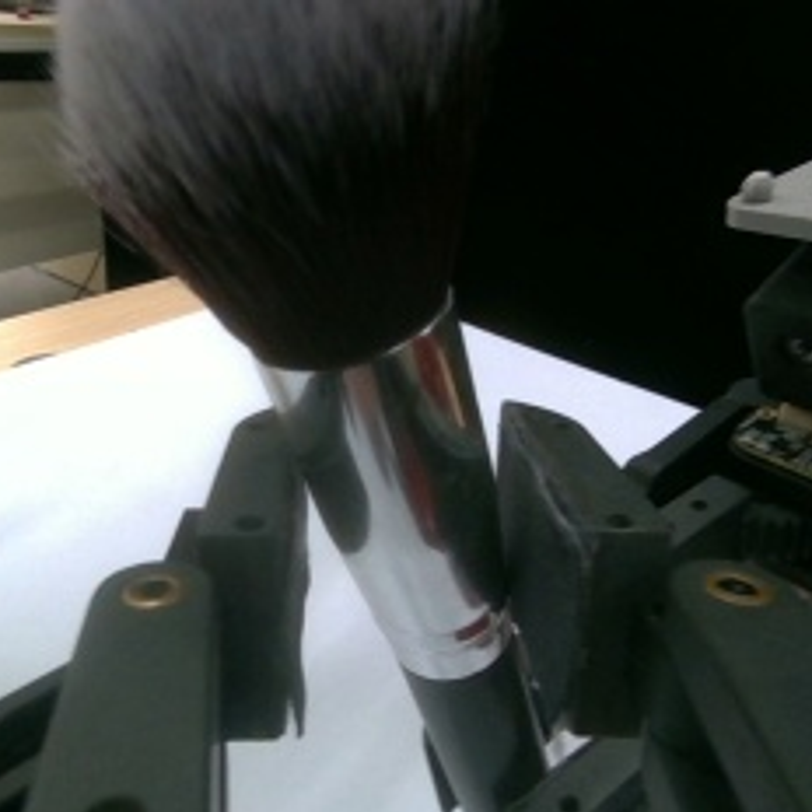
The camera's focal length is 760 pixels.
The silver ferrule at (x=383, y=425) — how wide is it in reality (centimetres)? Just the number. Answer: 1.9
